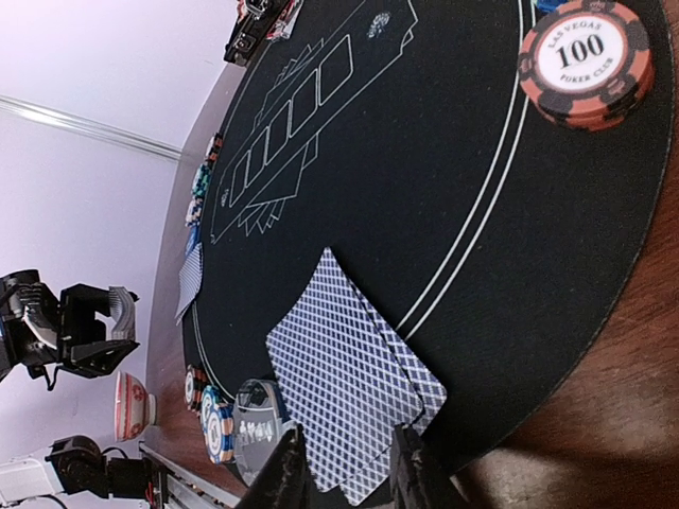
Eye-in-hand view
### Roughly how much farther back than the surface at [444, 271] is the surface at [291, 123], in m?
0.130m

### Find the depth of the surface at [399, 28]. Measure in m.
0.158m

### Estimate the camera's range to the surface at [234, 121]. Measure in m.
0.388m

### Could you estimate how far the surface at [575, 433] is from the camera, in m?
0.065m

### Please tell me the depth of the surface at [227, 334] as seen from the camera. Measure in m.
0.245m

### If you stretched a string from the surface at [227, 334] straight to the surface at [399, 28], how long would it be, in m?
0.224m

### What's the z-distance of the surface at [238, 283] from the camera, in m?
0.247m

